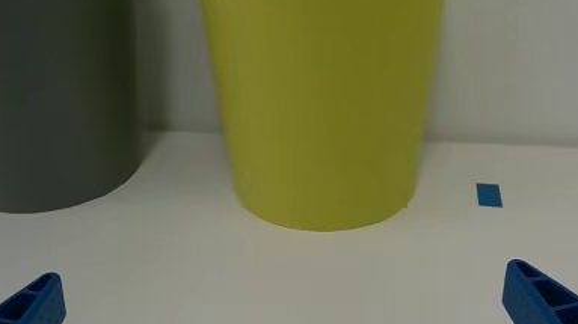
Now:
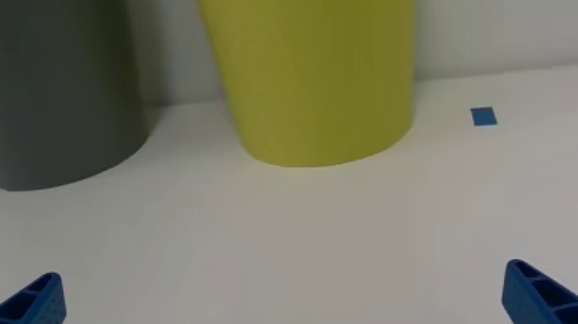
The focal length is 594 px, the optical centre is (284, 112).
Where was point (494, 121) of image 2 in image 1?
[499, 202]
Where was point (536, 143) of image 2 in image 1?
[542, 235]
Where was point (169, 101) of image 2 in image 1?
[166, 126]
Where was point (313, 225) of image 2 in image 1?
[302, 302]
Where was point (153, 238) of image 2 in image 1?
[133, 293]
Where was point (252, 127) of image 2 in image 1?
[250, 179]
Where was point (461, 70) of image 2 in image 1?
[470, 133]
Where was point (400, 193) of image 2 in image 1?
[396, 276]
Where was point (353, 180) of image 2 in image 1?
[349, 252]
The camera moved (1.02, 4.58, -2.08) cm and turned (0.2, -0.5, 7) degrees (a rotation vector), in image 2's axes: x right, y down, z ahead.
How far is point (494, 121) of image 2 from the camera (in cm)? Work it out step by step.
Match in image 1: (499, 202)
Lens distortion: small
With the camera's turn undone = (499, 202) rotated by (-0.2, 0.5, -7) degrees = (515, 177)
Shift in y = 177 − 121 = 56 px
Pixels from centre = 177 − 112 = 65 px
Depth = (focal length × move down − pixels from centre × move ahead) / shift = (594 × 4.58 − 65 × (-2.08)) / 56 = (2720.52 − (-135.2)) / 56 = 2855.72 / 56 = 51.0 cm
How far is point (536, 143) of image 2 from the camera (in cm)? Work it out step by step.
Match in image 1: (542, 235)
Lens distortion: small
With the camera's turn undone = (542, 235) rotated by (-0.2, 0.5, -7) degrees = (562, 205)
Shift in y = 205 − 143 = 62 px
Pixels from centre = 205 − 112 = 93 px
Depth = (focal length × move down − pixels from centre × move ahead) / shift = (594 × 4.58 − 93 × (-2.08)) / 62 = (2720.52 − (-193.44)) / 62 = 2913.96 / 62 = 47.0 cm
